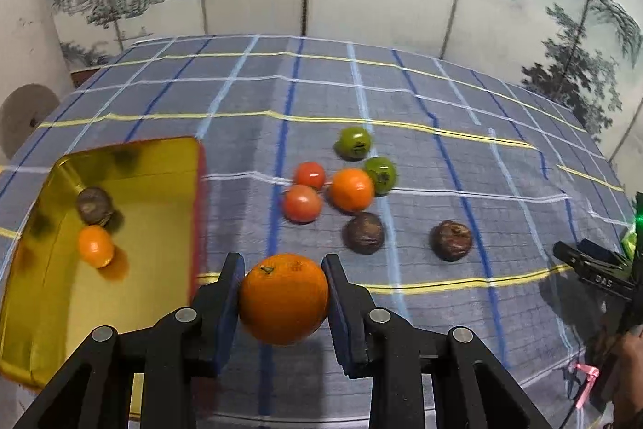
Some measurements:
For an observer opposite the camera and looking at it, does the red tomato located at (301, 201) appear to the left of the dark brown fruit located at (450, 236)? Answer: no
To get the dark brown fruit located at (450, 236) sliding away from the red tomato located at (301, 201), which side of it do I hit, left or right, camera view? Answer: left
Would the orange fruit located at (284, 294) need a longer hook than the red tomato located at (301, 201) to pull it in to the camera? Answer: no
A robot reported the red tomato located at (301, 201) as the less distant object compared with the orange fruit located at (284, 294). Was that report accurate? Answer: no
